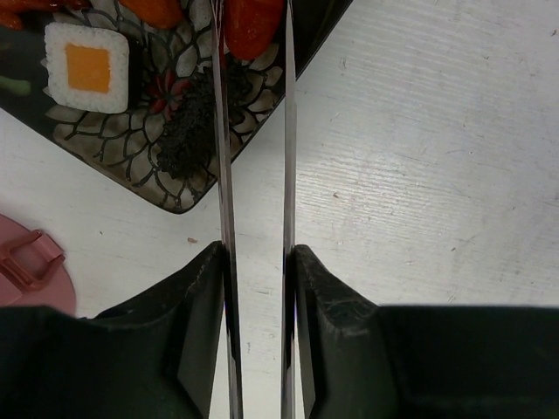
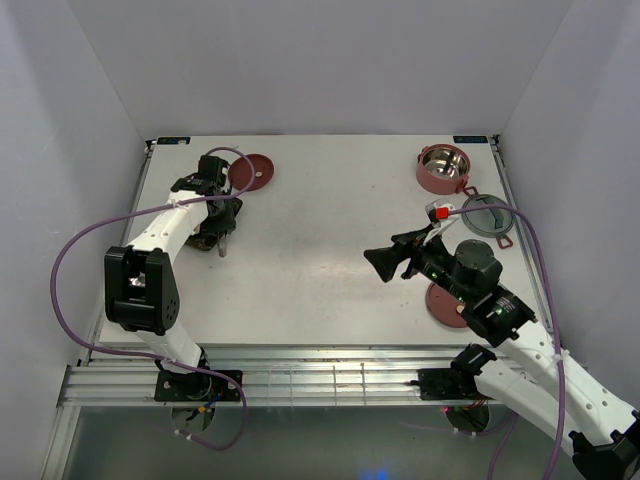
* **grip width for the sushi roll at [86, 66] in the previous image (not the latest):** 4 cm
